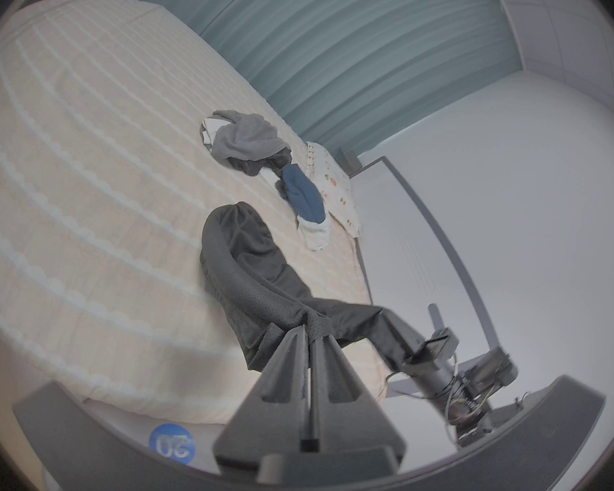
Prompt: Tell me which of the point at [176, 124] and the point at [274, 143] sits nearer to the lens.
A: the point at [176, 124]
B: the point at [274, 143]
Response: A

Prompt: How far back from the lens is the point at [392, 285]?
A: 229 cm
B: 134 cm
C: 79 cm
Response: C

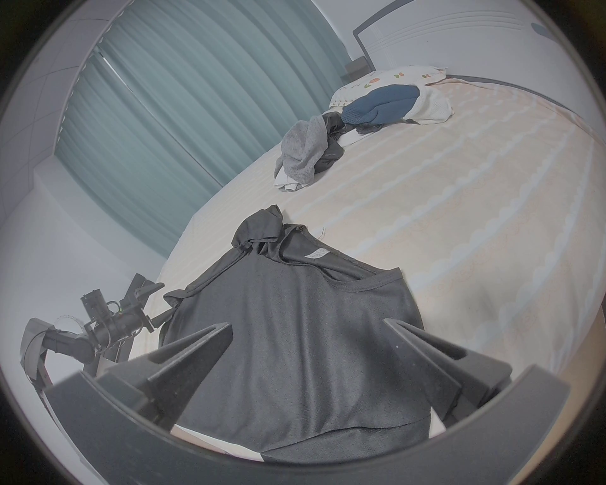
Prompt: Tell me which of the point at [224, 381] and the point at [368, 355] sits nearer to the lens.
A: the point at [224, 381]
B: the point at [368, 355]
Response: B

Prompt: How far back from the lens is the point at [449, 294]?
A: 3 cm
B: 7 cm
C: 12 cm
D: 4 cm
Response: C

